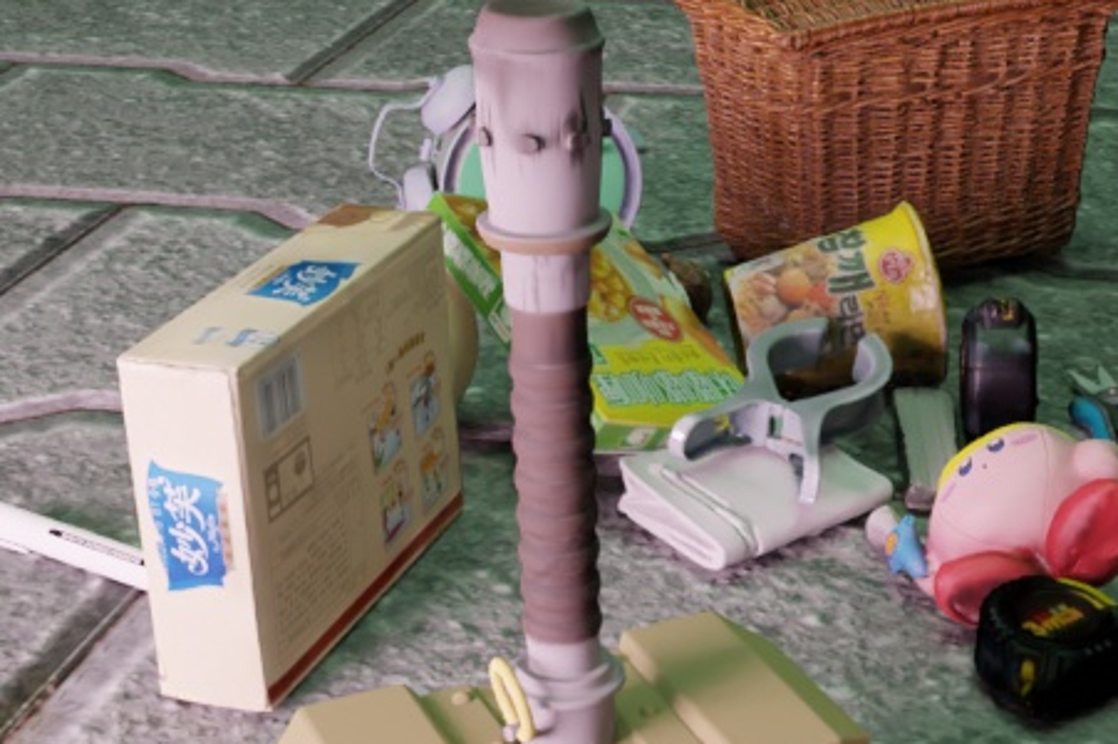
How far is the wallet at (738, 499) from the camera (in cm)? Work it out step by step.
Edge pixels: (620, 511), (892, 485)
Physical span ~ 13.0 cm
Span in the image = sqrt((892 - 620)**2 + (511 - 485)**2) = 273 px
Focal length ~ 2270 px
Depth = focal length * physical span / span in the image = 2270 * 13.0 / 273 = 108.1 cm
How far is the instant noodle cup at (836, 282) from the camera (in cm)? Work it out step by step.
Edge pixels: (728, 293), (942, 293)
Physical span ~ 11.5 cm
Span in the image = 942 - 728 = 214 px
Depth = focal length * physical span / span in the image = 2270 * 11.5 / 214 = 122.0 cm
